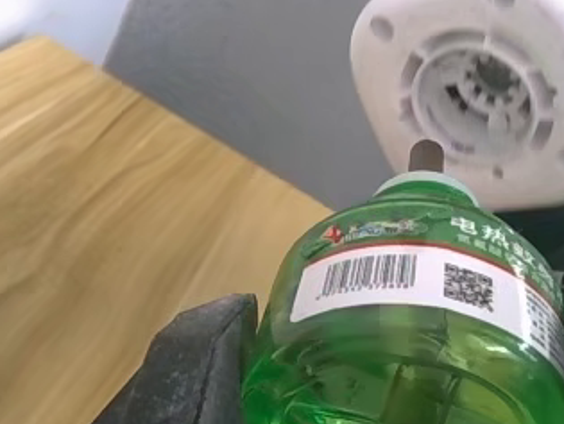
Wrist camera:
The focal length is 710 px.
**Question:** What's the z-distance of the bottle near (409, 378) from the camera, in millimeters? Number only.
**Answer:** 79

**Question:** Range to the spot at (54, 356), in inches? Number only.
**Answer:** 13.7

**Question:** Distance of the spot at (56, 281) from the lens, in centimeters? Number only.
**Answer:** 38.6

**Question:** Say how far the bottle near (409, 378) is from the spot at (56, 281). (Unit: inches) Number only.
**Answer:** 13.2

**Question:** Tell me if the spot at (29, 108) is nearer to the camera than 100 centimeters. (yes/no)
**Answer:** yes

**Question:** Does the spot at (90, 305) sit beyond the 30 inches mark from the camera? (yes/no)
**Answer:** no

